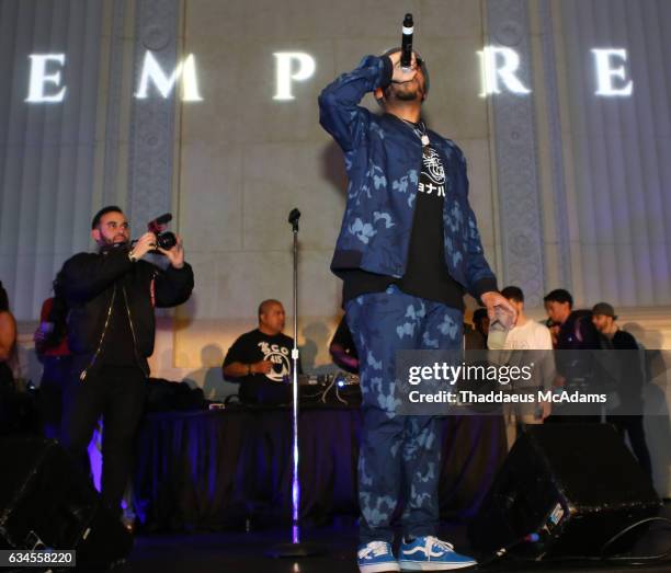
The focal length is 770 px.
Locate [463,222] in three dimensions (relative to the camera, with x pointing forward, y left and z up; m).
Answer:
(2.86, -0.47, 0.24)

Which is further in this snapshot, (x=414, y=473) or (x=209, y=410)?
(x=209, y=410)

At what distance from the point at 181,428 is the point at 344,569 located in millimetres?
2098

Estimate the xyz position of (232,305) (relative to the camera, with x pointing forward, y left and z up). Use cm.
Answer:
(628, 83, -15)

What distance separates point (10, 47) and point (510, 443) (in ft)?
17.1

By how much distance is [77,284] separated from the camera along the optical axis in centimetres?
362

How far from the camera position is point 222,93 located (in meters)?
6.59

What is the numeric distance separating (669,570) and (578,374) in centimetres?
310

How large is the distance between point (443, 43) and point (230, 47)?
183 centimetres

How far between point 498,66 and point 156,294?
398cm

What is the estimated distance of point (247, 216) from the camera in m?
6.41

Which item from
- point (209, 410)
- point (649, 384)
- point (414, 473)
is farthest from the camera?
point (649, 384)

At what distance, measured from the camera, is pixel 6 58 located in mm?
6582

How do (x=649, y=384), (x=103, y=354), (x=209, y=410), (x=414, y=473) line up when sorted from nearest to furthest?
(x=414, y=473)
(x=103, y=354)
(x=209, y=410)
(x=649, y=384)

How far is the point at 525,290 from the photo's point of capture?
6.22 m

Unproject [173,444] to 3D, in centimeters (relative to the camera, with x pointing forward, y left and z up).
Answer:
(457, 96, -93)

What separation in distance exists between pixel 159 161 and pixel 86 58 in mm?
1121

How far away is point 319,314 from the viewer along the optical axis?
6.25 meters

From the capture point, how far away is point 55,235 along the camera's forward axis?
20.7 feet

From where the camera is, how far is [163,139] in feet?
21.2

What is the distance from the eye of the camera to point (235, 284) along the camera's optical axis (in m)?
6.31

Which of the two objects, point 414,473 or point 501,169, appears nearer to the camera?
point 414,473

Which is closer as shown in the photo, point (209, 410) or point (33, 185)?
point (209, 410)
